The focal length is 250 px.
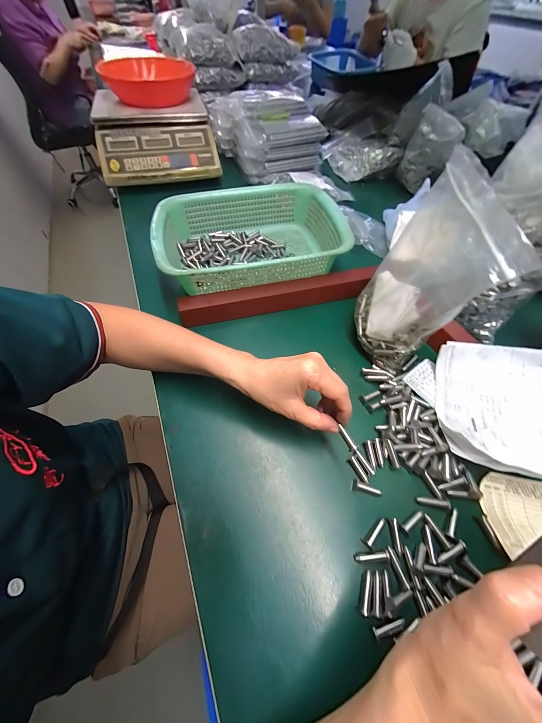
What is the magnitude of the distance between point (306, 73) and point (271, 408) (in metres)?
1.566

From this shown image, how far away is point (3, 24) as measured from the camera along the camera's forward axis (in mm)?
1120

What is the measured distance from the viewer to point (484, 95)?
54.9 centimetres

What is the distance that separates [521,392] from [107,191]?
252.9 centimetres

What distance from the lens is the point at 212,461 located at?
0.900ft

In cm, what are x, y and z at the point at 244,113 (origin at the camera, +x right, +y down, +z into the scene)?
(-5.9, -55.8, 55.3)

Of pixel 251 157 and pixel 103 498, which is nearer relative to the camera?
pixel 103 498

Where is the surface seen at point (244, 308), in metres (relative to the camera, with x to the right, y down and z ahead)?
(-0.040, -0.081, 0.371)

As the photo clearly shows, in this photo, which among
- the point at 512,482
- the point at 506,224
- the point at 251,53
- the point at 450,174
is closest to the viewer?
the point at 506,224

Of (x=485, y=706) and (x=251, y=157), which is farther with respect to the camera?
(x=251, y=157)

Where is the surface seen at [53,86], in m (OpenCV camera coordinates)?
(-1.149, -1.454, 1.298)

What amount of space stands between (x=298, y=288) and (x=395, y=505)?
0.302 metres

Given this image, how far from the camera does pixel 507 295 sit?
32.1 cm

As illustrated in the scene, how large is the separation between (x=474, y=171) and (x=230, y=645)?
0.448 metres

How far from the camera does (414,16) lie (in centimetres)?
91.0

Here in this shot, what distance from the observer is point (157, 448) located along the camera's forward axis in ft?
1.500

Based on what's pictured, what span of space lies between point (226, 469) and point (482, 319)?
0.406 meters

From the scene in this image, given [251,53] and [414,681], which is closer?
[414,681]

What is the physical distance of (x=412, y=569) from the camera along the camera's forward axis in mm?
224

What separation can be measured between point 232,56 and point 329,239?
0.737 metres

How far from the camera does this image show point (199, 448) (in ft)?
0.927

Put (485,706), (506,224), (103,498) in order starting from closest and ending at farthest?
(485,706) → (506,224) → (103,498)

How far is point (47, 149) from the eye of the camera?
145.7 cm
